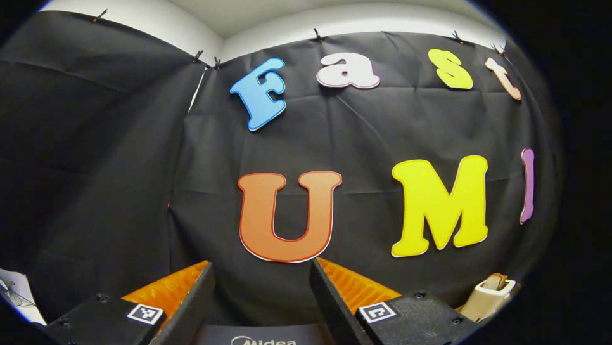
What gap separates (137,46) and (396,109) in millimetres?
1023

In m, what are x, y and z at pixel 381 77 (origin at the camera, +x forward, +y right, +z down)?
(0.592, 0.275, -0.364)

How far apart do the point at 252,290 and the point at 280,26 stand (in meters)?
1.492

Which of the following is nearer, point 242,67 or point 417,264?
point 417,264

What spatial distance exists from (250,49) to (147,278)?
4.534 ft

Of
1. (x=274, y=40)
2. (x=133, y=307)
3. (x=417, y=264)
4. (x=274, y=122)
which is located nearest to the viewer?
(x=133, y=307)

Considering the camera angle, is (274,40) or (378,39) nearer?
(378,39)

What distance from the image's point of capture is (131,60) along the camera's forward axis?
44.7 centimetres

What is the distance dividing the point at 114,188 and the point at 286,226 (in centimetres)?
56.3

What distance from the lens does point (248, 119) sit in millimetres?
693

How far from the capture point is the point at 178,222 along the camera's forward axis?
0.549 m

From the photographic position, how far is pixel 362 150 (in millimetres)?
546

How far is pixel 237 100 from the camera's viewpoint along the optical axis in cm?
73.5

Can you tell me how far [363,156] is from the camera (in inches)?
21.24

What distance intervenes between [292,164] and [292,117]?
0.628 ft

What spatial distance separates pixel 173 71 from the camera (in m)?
0.657

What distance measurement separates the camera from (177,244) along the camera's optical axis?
0.536m

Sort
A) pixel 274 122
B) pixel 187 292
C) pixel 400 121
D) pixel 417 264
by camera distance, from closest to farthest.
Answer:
pixel 187 292 < pixel 417 264 < pixel 400 121 < pixel 274 122

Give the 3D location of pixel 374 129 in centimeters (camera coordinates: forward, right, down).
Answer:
(55.0, 20.0, -13.7)

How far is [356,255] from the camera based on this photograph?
0.460m

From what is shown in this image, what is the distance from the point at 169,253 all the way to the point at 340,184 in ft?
2.041

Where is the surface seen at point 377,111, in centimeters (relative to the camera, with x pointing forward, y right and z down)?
(56.1, 22.4, -20.6)

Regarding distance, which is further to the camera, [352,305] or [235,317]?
[235,317]
